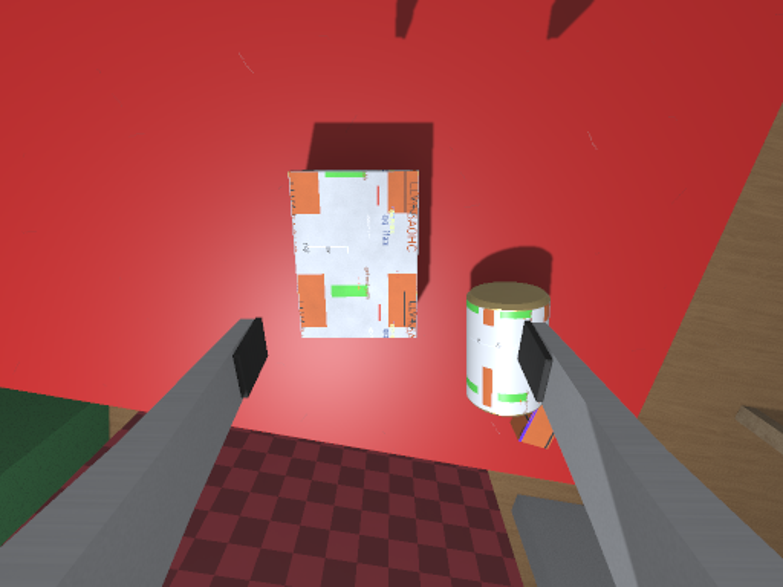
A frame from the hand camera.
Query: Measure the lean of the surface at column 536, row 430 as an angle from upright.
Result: 89 degrees
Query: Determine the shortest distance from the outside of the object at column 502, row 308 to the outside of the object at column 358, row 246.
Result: 4.8 cm
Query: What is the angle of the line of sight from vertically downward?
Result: 18 degrees
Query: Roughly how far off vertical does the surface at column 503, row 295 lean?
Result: 0 degrees
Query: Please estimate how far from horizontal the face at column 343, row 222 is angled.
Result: 0 degrees
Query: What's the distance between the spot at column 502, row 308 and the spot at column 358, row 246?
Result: 13.0 cm
